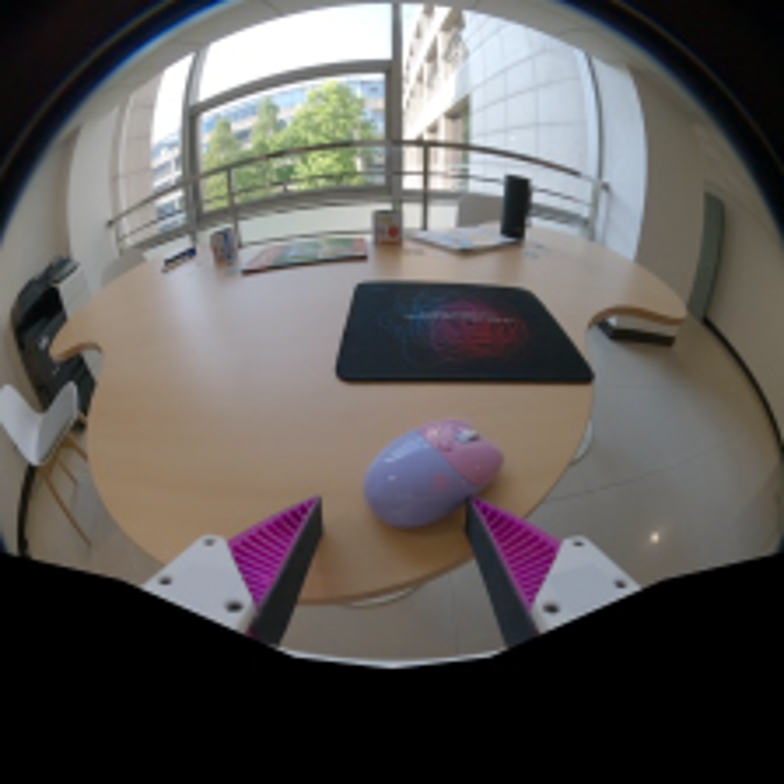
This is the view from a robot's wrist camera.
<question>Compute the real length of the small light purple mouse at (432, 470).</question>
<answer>7.9 centimetres.</answer>
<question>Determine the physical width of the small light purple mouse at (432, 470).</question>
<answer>Close to 5.3 centimetres.</answer>
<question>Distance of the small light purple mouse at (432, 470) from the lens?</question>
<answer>I'd say 17.6 centimetres.</answer>
